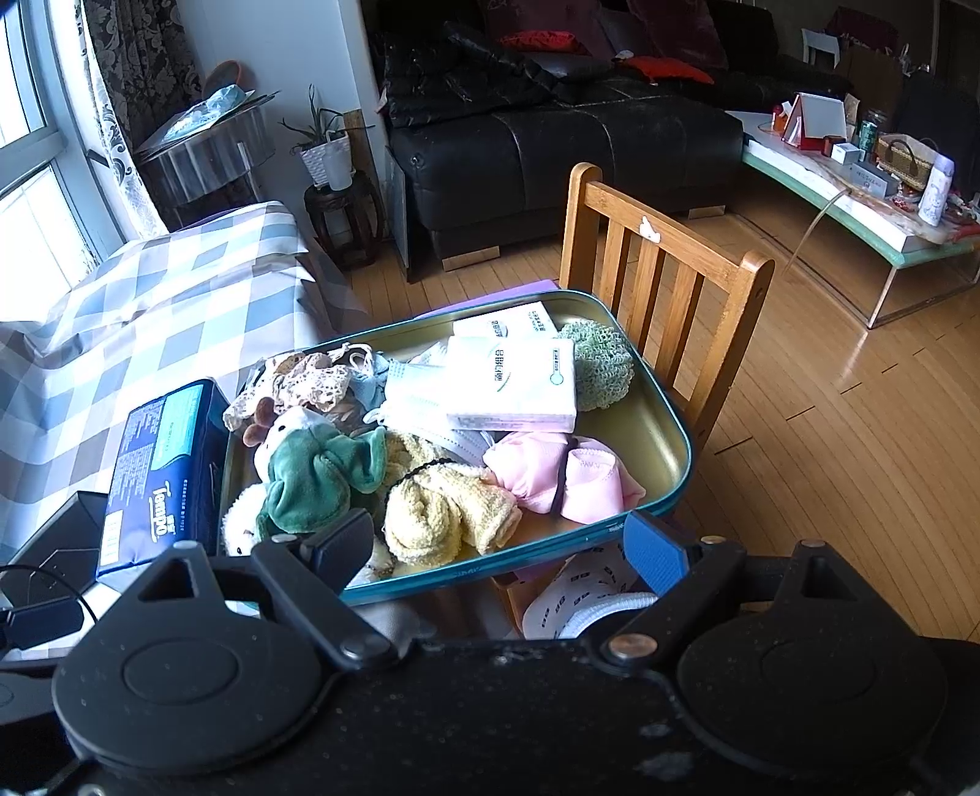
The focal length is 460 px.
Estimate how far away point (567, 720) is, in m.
0.043
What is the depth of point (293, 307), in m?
0.440
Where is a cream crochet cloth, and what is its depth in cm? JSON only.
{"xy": [444, 507], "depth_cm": 22.6}
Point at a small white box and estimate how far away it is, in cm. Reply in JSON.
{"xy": [528, 319], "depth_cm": 33.4}
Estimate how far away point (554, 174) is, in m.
0.979
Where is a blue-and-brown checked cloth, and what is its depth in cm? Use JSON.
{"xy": [215, 297], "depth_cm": 47.6}
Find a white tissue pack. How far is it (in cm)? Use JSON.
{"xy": [505, 382], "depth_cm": 24.3}
